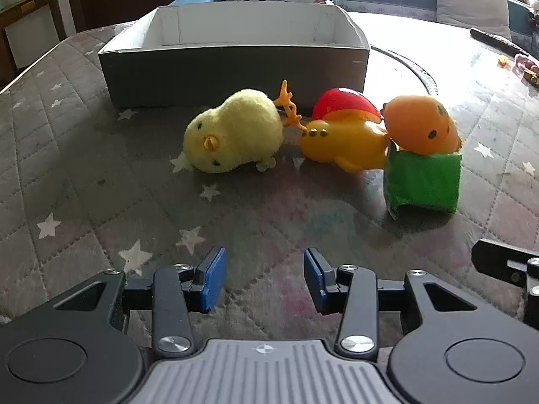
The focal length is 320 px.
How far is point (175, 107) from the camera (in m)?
0.324
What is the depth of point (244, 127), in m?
0.217
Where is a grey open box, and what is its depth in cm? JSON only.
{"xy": [233, 71], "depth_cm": 28.9}
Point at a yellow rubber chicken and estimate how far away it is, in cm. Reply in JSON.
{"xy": [342, 144], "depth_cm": 22.2}
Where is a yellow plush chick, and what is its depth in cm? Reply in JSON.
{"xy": [233, 138], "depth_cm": 21.9}
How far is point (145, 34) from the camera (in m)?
0.383
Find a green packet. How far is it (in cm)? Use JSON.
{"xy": [422, 183], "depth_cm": 19.7}
